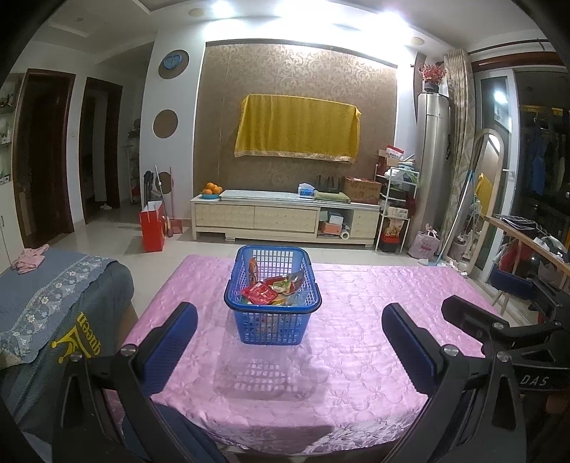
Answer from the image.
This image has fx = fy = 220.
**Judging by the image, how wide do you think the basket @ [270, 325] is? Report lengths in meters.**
0.182 meters

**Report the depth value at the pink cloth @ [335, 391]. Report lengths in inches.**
12.7 inches

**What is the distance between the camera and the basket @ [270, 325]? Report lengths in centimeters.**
39.1 centimeters

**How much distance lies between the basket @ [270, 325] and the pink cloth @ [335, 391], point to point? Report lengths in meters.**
0.181 meters

